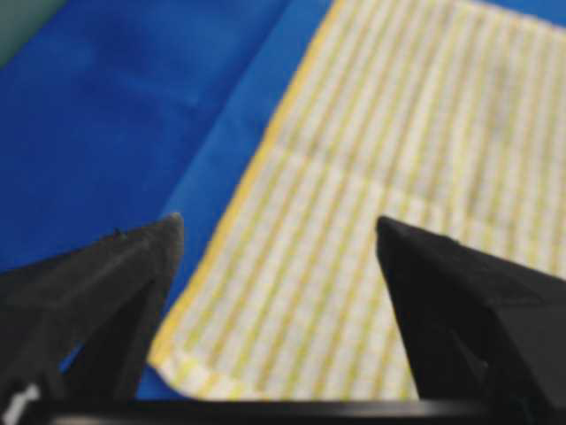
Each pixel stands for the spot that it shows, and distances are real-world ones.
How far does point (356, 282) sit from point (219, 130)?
127 mm

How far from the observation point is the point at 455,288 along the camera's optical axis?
4.26 inches

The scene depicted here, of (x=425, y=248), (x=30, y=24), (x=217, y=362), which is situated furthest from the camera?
(x=30, y=24)

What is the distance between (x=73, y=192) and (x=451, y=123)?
240mm

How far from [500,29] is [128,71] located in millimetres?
275

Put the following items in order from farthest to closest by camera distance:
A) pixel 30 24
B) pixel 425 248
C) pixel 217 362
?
1. pixel 30 24
2. pixel 217 362
3. pixel 425 248

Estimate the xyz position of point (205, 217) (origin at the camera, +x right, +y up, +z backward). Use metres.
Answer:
(-0.039, -0.005, -0.323)

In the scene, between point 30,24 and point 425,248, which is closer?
point 425,248

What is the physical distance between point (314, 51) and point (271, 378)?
23.0 cm

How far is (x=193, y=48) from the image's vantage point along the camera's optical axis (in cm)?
38.9

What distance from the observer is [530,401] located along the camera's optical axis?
0.275 ft

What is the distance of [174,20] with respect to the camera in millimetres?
403

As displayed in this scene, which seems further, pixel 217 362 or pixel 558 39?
pixel 558 39

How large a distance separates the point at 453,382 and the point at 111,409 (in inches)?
3.05

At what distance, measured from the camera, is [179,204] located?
1.060 feet

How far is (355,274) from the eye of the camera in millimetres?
309

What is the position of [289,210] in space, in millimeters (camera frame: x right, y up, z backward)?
(10, -1, -329)

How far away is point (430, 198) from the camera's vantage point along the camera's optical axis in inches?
13.20

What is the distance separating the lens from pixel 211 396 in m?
0.269

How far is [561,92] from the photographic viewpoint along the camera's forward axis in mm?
392

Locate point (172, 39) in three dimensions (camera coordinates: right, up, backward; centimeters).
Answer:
(-7.0, 11.8, -39.2)

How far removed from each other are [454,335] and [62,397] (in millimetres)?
87
